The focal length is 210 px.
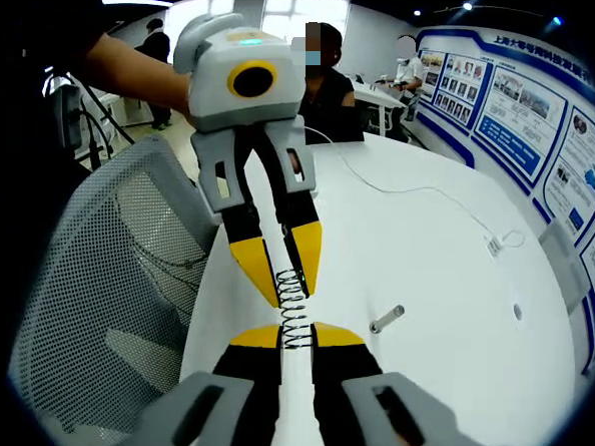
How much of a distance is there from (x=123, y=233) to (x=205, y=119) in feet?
0.566

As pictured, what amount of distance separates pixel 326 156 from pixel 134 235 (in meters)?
0.447

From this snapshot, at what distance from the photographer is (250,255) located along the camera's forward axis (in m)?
0.126

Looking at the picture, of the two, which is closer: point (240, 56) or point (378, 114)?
point (240, 56)

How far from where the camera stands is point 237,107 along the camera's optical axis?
0.383ft

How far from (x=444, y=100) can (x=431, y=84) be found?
55.4cm

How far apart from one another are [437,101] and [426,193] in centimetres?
347.6

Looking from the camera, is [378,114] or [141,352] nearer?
[141,352]

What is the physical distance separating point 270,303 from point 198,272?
21.7cm

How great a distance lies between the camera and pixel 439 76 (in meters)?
2.292

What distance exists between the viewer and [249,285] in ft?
0.800

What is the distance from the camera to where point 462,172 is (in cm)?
65.2

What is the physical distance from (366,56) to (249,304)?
15.542 feet

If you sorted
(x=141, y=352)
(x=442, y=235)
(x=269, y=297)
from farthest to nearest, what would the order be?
1. (x=442, y=235)
2. (x=141, y=352)
3. (x=269, y=297)

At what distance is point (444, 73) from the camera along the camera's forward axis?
2.141 metres

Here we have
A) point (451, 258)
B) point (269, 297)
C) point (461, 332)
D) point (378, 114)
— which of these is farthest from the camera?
point (378, 114)

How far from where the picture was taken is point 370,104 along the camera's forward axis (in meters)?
1.989

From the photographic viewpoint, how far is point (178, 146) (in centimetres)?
212.7

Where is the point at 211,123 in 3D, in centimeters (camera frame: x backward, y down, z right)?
(-12.2, -6.7, -5.7)

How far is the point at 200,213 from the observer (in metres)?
0.282

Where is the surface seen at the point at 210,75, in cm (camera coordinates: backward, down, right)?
(-8.6, -7.9, -4.7)

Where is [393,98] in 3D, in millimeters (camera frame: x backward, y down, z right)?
(-1899, -1400, 1072)

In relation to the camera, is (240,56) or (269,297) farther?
(269,297)
